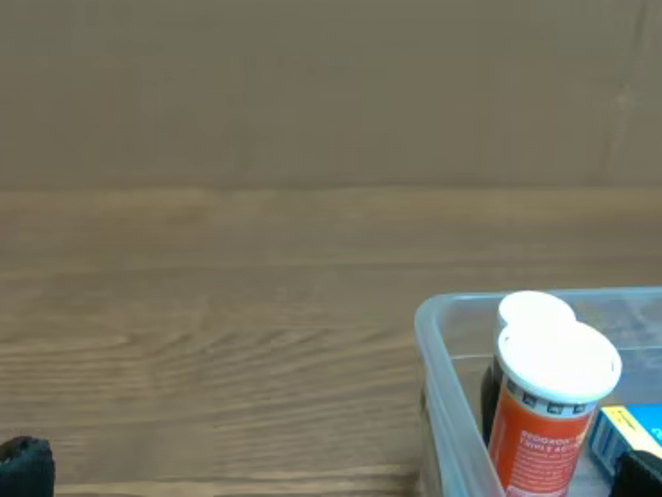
Q1. how far away is the spot at (x=470, y=13) from the camera in this shot
A rough figure will do.
A1. Around 56 cm

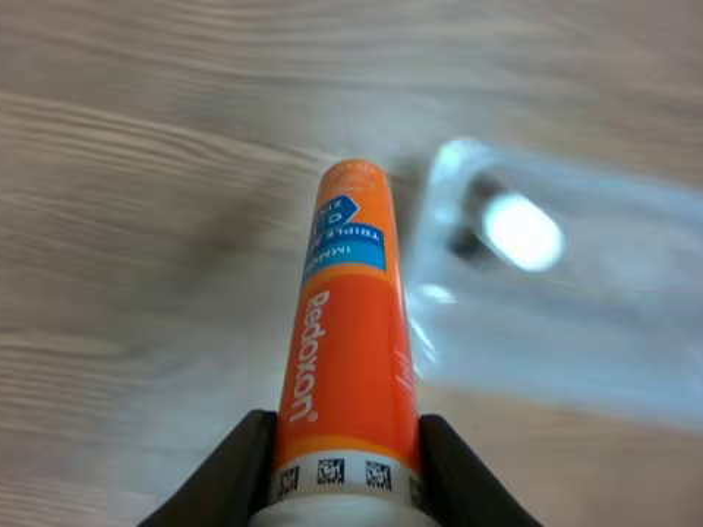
Q2. how far away is the spot at (x=132, y=125) from the camera in this shot
A rough figure will do.
A2. Around 31 cm

